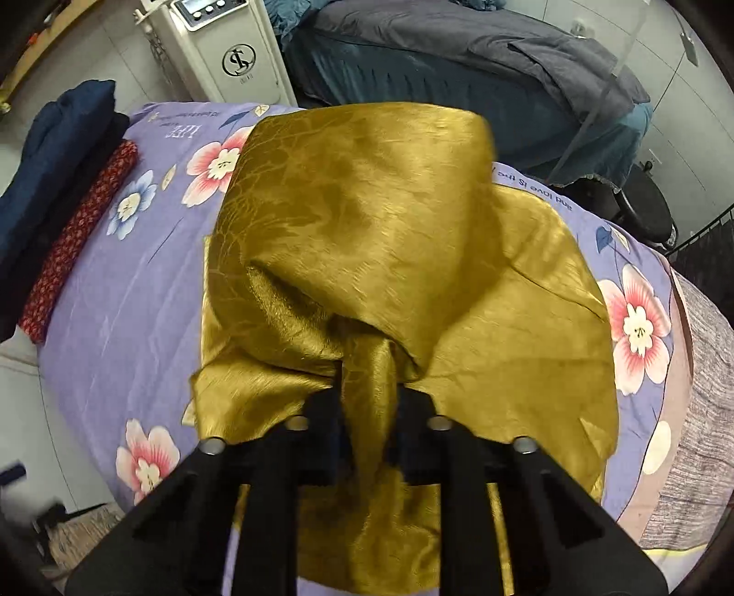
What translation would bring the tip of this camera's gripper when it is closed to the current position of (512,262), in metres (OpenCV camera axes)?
(0.112, -0.064, 0.067)

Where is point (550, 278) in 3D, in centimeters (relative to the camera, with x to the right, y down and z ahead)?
(14.9, -1.5, 19.3)

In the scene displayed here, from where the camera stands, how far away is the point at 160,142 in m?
0.36

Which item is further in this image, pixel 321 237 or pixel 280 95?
pixel 280 95

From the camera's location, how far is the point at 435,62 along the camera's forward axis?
0.56 m

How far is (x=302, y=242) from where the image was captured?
96mm

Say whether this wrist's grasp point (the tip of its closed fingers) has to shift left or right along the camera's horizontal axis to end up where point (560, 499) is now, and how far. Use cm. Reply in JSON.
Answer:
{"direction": "right", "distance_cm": 4.6}

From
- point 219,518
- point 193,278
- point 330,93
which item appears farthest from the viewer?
point 330,93

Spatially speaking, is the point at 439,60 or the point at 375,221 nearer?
the point at 375,221

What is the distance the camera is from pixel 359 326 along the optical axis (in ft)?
0.32

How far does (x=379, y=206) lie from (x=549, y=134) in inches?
27.49

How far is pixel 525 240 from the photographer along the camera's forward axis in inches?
7.80

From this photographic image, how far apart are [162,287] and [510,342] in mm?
340

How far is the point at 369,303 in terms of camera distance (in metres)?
0.09

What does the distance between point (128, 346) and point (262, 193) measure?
11.07 inches

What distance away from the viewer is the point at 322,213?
100 millimetres

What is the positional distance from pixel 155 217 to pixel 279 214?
321 mm

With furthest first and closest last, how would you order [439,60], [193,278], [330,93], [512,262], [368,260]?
[330,93] → [439,60] → [193,278] → [512,262] → [368,260]

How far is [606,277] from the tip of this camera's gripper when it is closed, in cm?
28.4

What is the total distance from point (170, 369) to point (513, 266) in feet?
1.06

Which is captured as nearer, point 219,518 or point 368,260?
point 219,518

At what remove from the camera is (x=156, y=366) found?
8.87 inches

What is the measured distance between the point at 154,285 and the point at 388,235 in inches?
11.64

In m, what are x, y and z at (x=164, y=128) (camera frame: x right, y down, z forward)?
(-0.403, -0.338, 0.376)

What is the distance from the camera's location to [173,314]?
24.2cm

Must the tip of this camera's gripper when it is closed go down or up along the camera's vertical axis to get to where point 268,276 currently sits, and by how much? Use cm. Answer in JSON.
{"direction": "up", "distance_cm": 4.4}

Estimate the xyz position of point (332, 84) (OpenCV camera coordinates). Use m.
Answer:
(-0.139, -0.886, 0.924)
